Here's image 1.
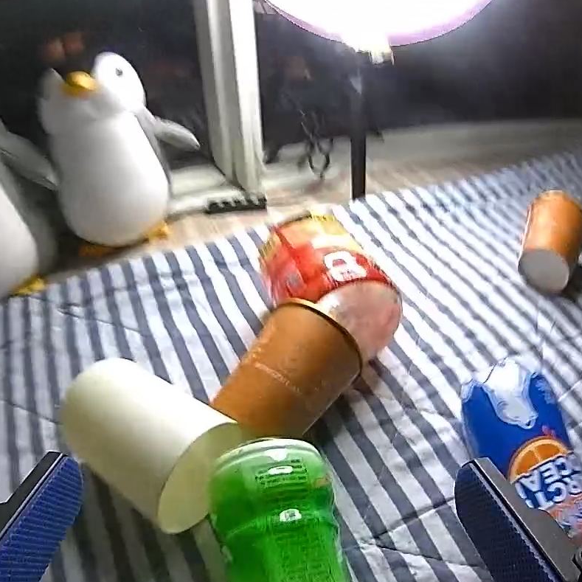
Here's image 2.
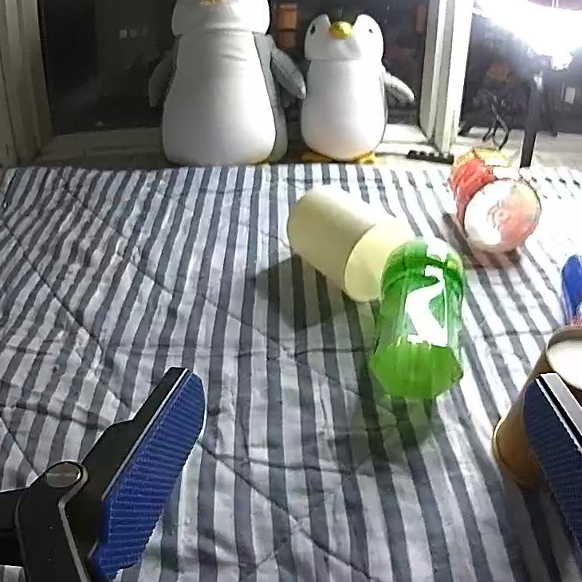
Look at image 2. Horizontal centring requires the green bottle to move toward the left.
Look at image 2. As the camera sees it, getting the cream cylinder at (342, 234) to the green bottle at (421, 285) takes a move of 0.060 metres to the right, 0.037 metres down and 0.048 metres back.
